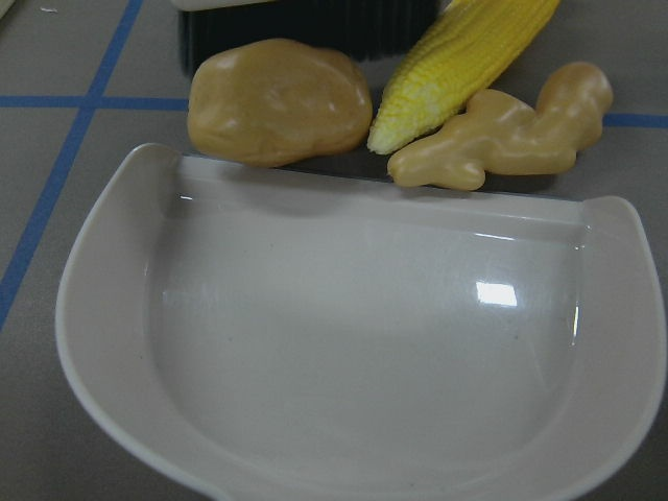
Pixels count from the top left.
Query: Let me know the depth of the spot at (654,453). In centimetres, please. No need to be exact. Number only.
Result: 19
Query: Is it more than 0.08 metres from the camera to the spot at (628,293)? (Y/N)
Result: Y
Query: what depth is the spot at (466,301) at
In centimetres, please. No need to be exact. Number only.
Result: 22
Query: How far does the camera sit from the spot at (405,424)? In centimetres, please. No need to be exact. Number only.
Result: 20
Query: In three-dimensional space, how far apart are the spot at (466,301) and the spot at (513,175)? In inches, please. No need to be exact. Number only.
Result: 3
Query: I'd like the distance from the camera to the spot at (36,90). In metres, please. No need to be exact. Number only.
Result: 0.30
